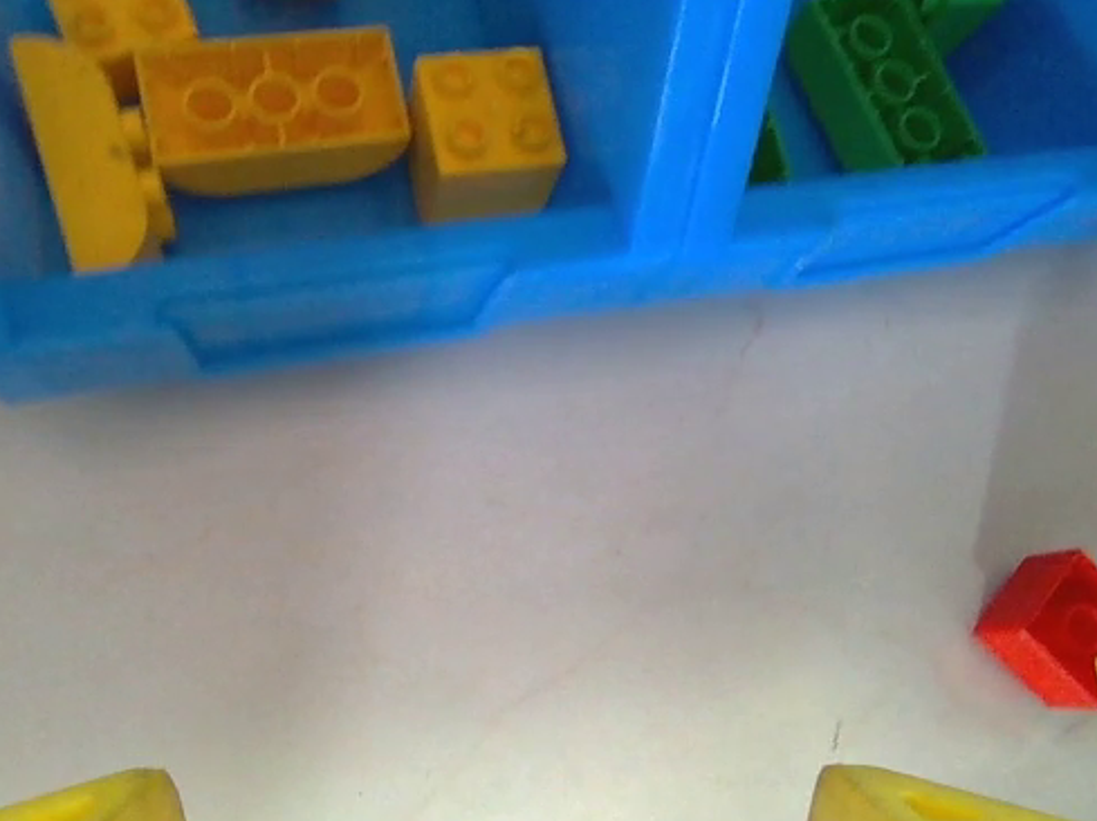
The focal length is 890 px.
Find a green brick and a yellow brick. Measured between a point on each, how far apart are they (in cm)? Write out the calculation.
Green brick: at (871, 72), depth ~ 26.0 cm
Yellow brick: at (279, 111), depth ~ 22.1 cm
Difference across the image ~ 16.9 cm
Depth difference = 26.0 - 22.1 = 3.9 cm
Distance = sqrt(difference across the image**2 + depth difference**2) = sqrt(16.9**2 + 3.9**2) = 17.3 cm
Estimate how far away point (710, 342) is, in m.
0.259
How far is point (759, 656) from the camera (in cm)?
24.3
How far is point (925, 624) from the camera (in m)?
0.253
